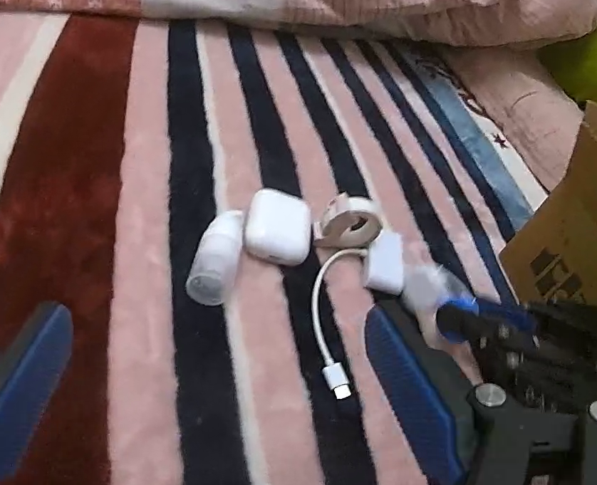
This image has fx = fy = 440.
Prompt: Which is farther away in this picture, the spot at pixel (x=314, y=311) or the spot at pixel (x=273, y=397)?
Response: The spot at pixel (x=314, y=311) is deeper.

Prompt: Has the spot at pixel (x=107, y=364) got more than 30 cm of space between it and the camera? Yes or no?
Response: no

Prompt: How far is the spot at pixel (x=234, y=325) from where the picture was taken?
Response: Depth: 23.5 cm.

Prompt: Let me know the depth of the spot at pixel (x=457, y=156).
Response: 49.3 cm from the camera.

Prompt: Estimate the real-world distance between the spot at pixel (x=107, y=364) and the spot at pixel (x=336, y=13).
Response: Roughly 47.9 cm.

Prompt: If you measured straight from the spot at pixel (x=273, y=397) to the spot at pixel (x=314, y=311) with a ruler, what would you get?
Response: That's roughly 6.6 cm.

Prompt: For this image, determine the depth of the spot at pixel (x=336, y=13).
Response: It's roughly 49.0 cm from the lens.

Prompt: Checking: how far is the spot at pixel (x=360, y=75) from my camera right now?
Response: The depth is 52.8 cm.

